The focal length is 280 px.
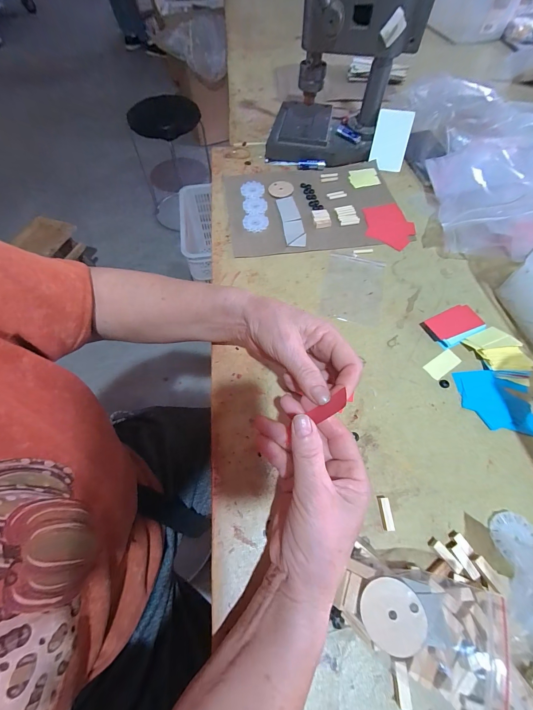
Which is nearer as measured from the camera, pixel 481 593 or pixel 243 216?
pixel 481 593

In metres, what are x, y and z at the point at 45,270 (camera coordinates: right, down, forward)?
(-0.202, -0.077, 0.259)

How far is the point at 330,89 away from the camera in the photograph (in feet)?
2.32

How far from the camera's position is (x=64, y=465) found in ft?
0.77

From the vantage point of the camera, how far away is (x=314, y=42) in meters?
0.43

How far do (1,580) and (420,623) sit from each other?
27.6 centimetres

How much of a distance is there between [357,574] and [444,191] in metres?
0.55

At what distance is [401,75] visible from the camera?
69.8 centimetres

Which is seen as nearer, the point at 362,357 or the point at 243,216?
the point at 362,357

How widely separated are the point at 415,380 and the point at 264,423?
200 mm

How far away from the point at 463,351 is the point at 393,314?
93 mm

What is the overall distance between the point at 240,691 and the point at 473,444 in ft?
0.93

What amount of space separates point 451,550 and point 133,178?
81.36 inches

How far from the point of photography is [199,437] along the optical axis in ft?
1.56

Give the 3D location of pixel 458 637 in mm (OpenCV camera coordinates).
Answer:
(143, 210, 211)

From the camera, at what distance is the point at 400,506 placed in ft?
0.87

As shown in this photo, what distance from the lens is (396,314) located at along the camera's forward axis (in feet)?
1.22

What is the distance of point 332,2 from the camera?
0.39 m

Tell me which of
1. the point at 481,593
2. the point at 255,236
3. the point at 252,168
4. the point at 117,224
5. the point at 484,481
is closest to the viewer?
the point at 481,593

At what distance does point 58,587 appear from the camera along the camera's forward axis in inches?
8.64

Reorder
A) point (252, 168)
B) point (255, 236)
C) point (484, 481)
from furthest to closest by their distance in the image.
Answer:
point (252, 168), point (255, 236), point (484, 481)

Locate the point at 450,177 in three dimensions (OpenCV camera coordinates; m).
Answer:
(0.303, -0.293, 0.467)

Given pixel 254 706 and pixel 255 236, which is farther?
pixel 255 236
